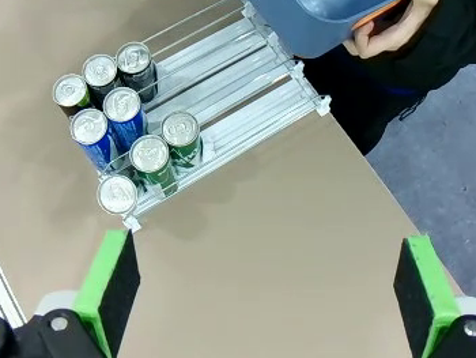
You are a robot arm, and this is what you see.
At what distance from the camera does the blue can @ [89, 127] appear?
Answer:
Measured from the camera, the blue can @ [89, 127] is 62.9 centimetres away.
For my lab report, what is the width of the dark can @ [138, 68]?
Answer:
Edge to edge, the dark can @ [138, 68] spans 5.4 centimetres.
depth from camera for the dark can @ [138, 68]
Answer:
Along the camera's viewing axis, the dark can @ [138, 68] is 69.0 centimetres out.
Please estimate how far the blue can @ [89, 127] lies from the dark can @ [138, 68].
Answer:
The distance of the blue can @ [89, 127] from the dark can @ [138, 68] is about 11.6 centimetres.
